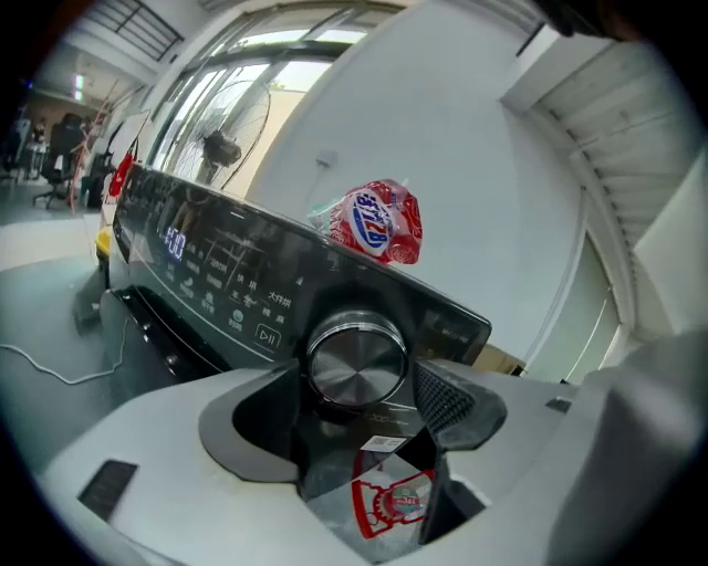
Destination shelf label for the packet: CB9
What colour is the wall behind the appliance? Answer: White
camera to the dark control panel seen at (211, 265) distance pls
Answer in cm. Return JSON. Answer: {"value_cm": 9.4}
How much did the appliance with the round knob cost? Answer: The photo doesn't show its price, so I can't tell.
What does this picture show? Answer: A gripper is positioned at the round knob of a dark appliance with a lit display, with a shiny packet resting on top, in a room with large windows.
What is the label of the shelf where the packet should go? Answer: CB9
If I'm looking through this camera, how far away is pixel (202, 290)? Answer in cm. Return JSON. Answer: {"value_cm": 9.6}
